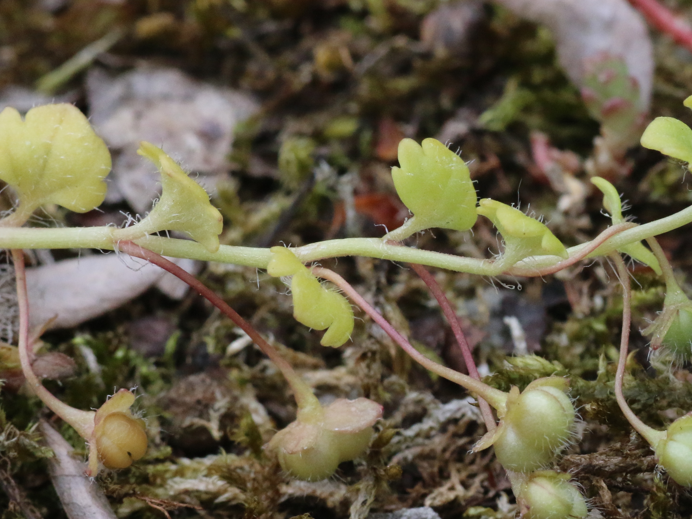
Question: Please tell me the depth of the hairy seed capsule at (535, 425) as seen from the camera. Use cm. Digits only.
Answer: 3.6

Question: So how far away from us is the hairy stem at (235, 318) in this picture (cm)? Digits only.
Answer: 4.0

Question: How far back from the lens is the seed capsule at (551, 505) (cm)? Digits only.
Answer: 3.6

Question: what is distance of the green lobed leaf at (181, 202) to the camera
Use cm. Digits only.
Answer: 3.7

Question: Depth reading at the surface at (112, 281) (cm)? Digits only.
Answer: 5.1

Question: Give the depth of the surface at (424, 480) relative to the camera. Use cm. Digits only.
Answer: 4.5

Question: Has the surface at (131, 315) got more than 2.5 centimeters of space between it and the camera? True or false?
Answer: True

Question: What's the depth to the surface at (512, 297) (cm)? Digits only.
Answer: 5.3

